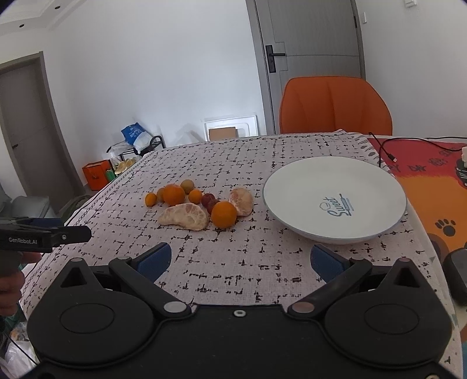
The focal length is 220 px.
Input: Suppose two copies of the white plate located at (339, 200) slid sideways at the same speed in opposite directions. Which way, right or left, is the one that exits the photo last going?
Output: Left.
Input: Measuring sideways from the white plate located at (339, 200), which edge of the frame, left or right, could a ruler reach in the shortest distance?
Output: Right.
